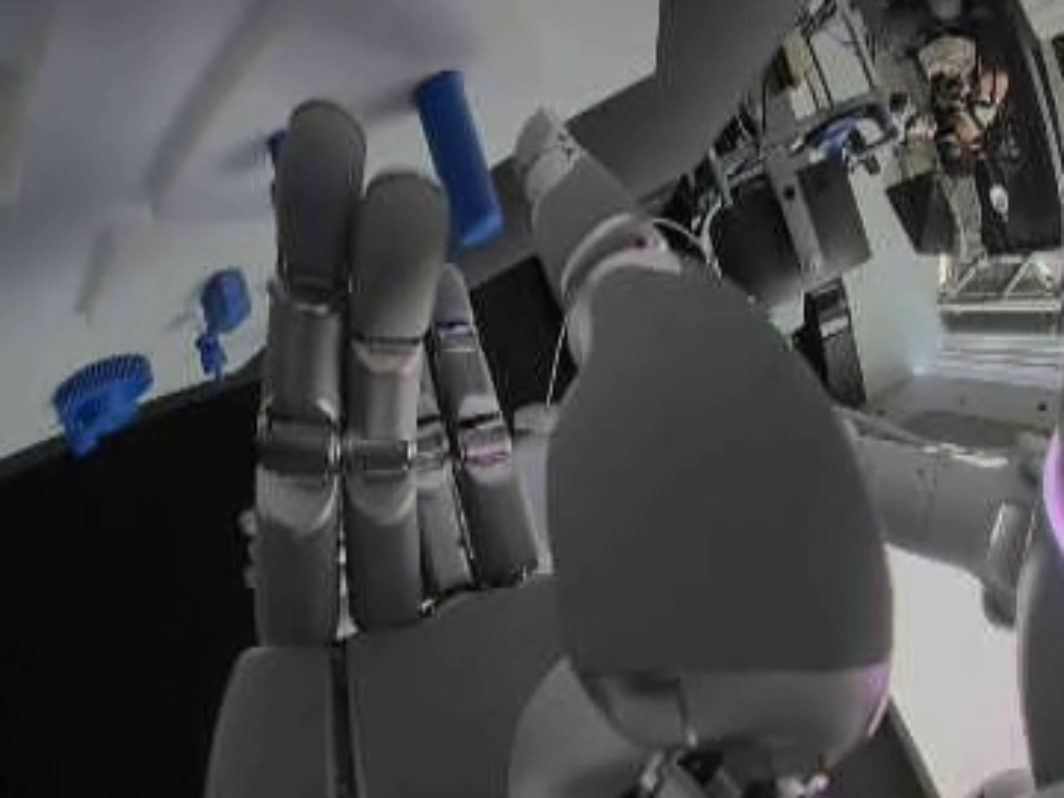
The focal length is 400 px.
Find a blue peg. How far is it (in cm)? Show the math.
Location: (456, 149)
Edges: (433, 166), (484, 152)
Size in pixels = √((484 - 433)² + (166 - 152)²) = 53 px
Real size ≈ 1.6 cm
Distance = focal length × real size / size in pixels = 400 × 1.6 / 53 = 12.1 cm
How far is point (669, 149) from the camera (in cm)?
38.8
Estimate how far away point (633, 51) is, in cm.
16.3
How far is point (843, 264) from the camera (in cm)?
106.2
